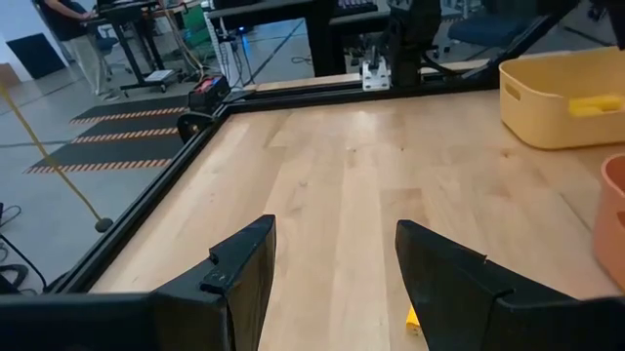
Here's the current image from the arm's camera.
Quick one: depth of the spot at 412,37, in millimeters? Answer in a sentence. Seen from the camera, the spot at 412,37 lies at a depth of 526 mm.
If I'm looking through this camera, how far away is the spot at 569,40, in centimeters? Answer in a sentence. Relative to the camera, the spot at 569,40 sits at a depth of 295.3 cm.
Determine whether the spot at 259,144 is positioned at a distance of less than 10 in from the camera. No
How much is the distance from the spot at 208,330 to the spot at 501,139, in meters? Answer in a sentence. From the spot at 208,330 to the spot at 501,139 it is 0.477 m.
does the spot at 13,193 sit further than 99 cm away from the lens Yes
